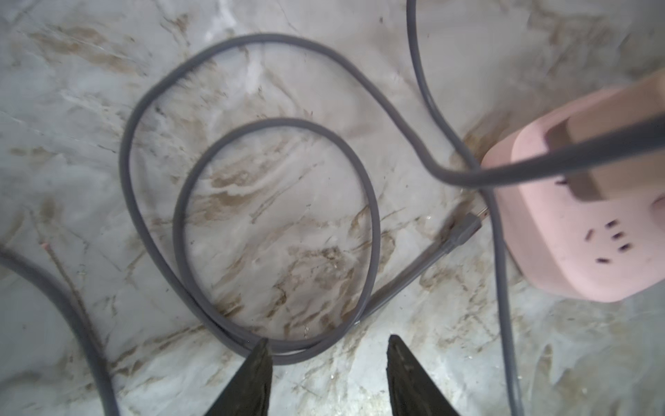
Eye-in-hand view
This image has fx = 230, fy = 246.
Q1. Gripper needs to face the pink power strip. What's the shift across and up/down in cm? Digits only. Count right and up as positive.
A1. (13, 2)

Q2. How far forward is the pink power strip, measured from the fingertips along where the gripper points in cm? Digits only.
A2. 4

